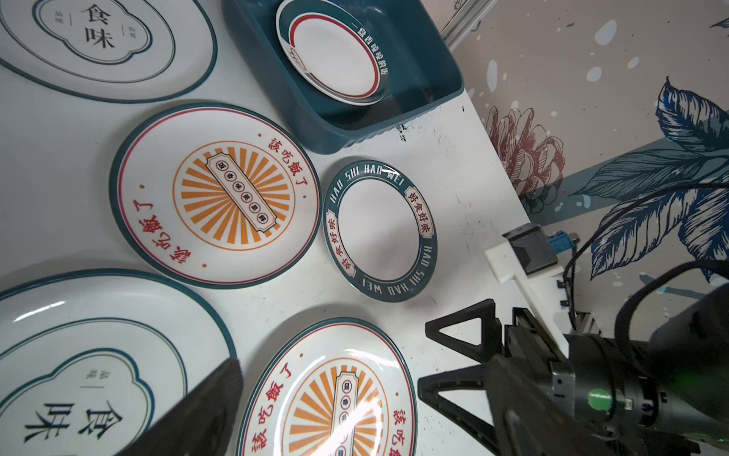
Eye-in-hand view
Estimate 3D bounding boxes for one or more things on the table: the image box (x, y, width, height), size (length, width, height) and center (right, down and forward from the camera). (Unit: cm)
- white plate with orange sunburst: [109, 103, 212, 185], [17.4, 17.3, 1.6], [-13.3, -3.4, 25.6] cm

